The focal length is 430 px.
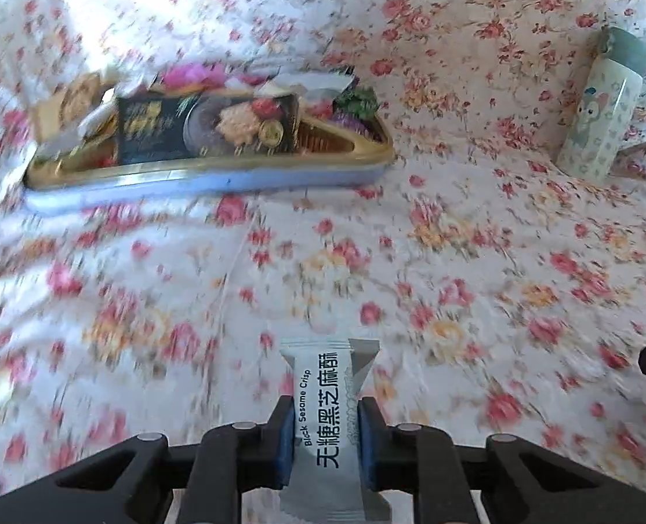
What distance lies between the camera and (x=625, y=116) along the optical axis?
375 mm

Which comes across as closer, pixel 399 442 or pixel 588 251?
pixel 399 442

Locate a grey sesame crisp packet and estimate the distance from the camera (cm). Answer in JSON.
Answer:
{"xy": [330, 392], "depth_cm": 12.7}

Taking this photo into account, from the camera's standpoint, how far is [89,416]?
185 mm

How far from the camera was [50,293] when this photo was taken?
23.4 centimetres

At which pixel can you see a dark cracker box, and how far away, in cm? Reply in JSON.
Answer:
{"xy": [209, 126], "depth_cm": 29.5}

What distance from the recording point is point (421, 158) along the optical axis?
384 millimetres

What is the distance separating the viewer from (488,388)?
0.222 meters

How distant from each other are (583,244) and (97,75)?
0.482 meters

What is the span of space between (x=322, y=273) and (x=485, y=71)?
0.342 m

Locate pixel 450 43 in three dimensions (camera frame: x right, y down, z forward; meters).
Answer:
(0.135, -0.241, 0.412)

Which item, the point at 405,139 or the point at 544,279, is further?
the point at 405,139

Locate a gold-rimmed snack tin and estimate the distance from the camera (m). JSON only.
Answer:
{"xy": [211, 175], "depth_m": 0.296}

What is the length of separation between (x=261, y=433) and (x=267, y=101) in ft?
0.869

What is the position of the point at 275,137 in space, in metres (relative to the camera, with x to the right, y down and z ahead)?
(-0.035, -0.092, 0.309)

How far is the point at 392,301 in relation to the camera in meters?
0.261

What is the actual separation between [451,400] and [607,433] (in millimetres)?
107

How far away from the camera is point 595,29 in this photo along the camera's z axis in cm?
36.8

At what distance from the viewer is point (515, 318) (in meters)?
0.261

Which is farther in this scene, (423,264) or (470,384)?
(423,264)
